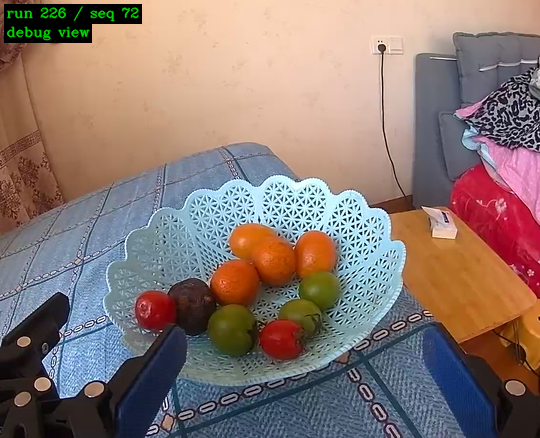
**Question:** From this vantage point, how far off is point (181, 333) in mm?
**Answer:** 107

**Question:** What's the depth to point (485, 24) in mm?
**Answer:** 1077

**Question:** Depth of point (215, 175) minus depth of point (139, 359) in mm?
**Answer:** 360

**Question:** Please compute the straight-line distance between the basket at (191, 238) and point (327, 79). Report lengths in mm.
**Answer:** 1116

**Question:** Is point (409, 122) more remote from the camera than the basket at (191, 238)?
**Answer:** yes

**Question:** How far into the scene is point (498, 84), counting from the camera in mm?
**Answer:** 990

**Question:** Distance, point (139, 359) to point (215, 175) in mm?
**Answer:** 379

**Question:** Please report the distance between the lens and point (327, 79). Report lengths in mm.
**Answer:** 1150

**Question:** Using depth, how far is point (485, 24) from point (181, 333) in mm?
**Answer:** 1982

